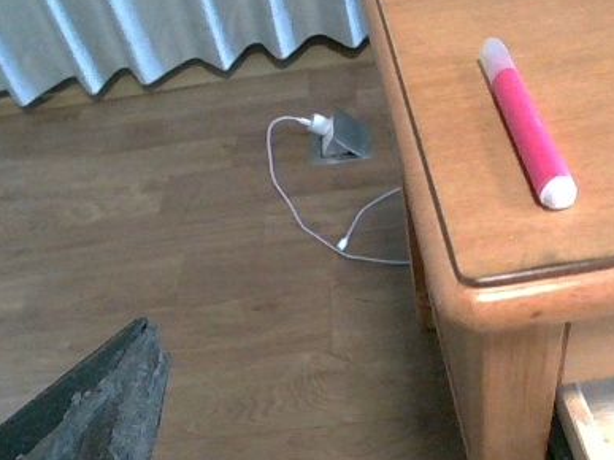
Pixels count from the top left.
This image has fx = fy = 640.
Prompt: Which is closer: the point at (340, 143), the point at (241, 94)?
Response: the point at (340, 143)

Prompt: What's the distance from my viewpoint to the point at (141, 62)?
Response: 5.0 ft

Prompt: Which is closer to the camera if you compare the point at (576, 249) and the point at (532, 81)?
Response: the point at (576, 249)

